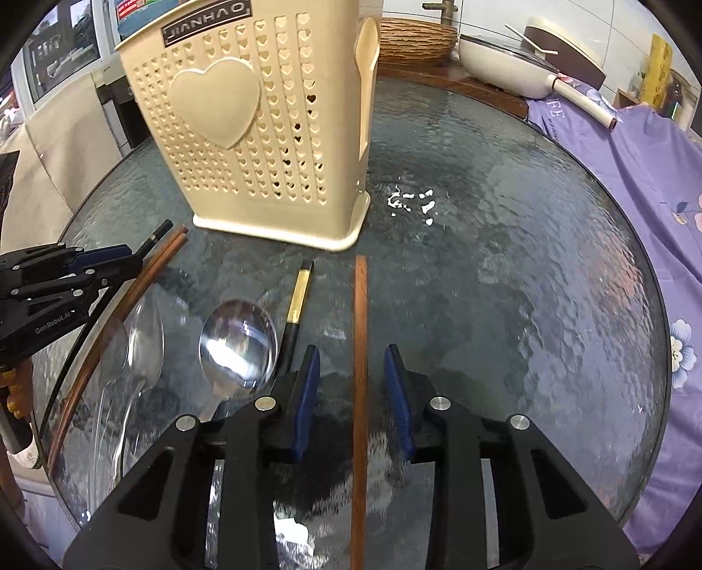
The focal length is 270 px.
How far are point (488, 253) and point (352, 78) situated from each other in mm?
143

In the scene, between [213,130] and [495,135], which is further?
[495,135]

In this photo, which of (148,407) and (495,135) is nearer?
(148,407)

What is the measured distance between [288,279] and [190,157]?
10.1 cm

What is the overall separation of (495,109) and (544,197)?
0.288 metres

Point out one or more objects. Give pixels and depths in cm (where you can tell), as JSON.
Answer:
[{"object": "gold band", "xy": [299, 298]}, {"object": "bench", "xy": [527, 246], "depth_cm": 17.6}]

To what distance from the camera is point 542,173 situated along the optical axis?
246 millimetres

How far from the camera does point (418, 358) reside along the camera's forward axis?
13.2cm

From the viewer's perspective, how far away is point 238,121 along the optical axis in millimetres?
104

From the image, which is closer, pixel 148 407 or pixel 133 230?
pixel 148 407

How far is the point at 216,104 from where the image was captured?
0.096 meters

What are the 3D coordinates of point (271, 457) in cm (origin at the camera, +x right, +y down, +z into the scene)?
(-2.1, 4.7, 5.9)

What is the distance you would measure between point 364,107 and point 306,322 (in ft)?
0.391

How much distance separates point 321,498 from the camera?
93mm

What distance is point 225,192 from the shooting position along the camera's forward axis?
0.153 meters

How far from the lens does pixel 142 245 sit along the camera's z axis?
0.556 ft

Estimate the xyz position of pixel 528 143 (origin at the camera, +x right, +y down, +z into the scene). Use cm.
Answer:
(26.1, -20.5, 29.4)

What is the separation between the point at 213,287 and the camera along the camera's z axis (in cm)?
15.7
